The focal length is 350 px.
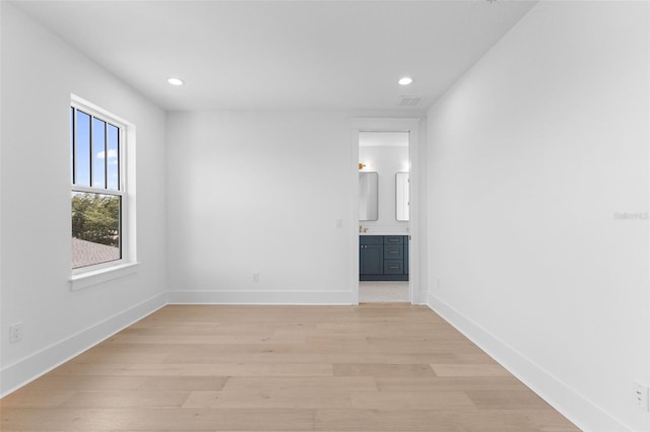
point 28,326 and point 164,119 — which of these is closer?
point 28,326

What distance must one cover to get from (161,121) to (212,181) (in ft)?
3.20

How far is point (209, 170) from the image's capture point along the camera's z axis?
4.56m

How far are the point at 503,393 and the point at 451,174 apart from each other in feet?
7.22

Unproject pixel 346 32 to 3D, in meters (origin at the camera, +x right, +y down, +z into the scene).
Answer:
(0.16, -1.37, 2.60)

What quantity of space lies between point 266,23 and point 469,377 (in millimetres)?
2906

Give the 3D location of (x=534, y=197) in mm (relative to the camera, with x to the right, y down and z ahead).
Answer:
(1397, -125, 2309)

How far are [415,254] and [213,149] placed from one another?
2.99 meters

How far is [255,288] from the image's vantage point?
456 centimetres

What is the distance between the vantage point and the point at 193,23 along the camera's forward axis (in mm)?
2484

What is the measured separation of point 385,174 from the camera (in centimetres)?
667

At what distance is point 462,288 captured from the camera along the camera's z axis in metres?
3.45

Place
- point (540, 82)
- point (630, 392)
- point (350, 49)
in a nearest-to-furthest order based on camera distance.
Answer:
point (630, 392) → point (540, 82) → point (350, 49)

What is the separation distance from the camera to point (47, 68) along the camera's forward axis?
2.59 m

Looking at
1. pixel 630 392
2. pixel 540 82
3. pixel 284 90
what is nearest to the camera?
pixel 630 392

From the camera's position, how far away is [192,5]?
228 cm

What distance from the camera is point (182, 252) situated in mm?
4574

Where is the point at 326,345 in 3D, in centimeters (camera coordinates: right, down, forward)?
(1, 115, 309)

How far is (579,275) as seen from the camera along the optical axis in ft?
6.31

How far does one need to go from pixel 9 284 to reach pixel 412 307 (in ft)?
12.7

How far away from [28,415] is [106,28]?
260 cm

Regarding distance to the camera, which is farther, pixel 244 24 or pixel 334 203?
pixel 334 203

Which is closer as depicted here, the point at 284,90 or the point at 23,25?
the point at 23,25
